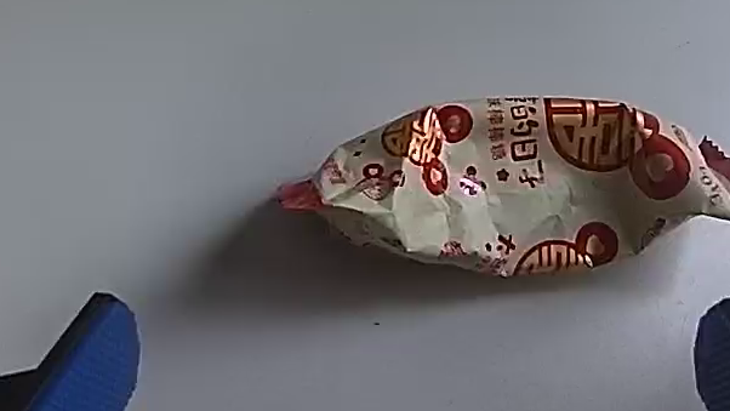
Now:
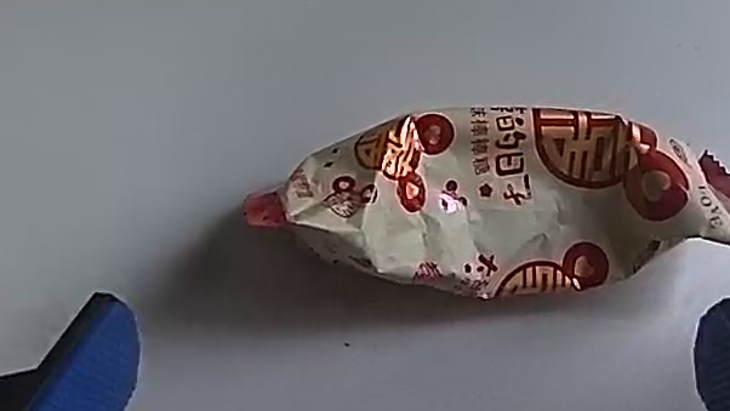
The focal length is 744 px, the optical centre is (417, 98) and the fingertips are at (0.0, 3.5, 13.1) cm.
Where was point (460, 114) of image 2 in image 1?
[477, 105]
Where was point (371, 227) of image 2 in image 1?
[400, 209]
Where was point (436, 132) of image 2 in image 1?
[456, 122]
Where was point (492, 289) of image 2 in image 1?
[511, 267]
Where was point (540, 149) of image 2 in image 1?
[551, 136]
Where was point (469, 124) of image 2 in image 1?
[486, 113]
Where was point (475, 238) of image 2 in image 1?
[494, 219]
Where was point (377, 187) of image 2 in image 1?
[404, 172]
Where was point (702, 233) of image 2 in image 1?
[704, 210]
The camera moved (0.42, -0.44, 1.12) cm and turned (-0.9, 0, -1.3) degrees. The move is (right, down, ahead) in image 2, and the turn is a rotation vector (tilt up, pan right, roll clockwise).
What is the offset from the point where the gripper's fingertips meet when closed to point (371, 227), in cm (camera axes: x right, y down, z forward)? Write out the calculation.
In image 1: (400, 209)
Lens distortion: small
With the camera's turn undone = (400, 209) rotated by (0.9, 0, 1.3) degrees = (398, 197)
Shift in y = 197 - 227 = -30 px
Pixels from centre = 197 - 98 = 99 px
Depth = (focal length * move down - pixels from centre * move ahead) / shift = (744 * (-0.44) - 99 * 1.12) / (-30) = (-327.36 - 110.88) / (-30) = -438.24 / (-30) = 14.6 cm
Right of the camera = (x - centre x) * depth / focal length = (371 - 417) * 14.6 / 744 = -0.9 cm
Down from the camera = (y - centre y) * depth / focal length = (227 - 98) * 14.6 / 744 = 2.5 cm
From the fingertips = (right, down, depth) - fingertips = (-0.9, 2.5, 14.6) - (0.0, 3.5, 13.1) = (-0.9, -1.0, 1.5) cm
If I closed now, would that point be between the fingertips? no
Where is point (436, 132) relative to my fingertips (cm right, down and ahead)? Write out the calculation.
In image 1: (456, 122)
Lens distortion: small
With the camera's turn undone = (456, 122) rotated by (0.9, 0, 1.3) degrees = (456, 111)
Shift in y = 111 - 132 = -21 px
Pixels from centre = 111 - 98 = 13 px
Depth = (focal length * move down - pixels from centre * move ahead) / shift = (744 * (-0.44) - 13 * 1.12) / (-21) = (-327.36 - 14.56) / (-21) = -341.92 / (-21) = 16.3 cm
Right of the camera = (x - centre x) * depth / focal length = (436 - 417) * 16.3 / 744 = 0.4 cm
Down from the camera = (y - centre y) * depth / focal length = (132 - 98) * 16.3 / 744 = 0.7 cm
From the fingertips = (right, down, depth) - fingertips = (0.4, 0.7, 16.3) - (0.0, 3.5, 13.1) = (0.4, -2.8, 3.2) cm
If I closed now, would that point be between the fingertips? no
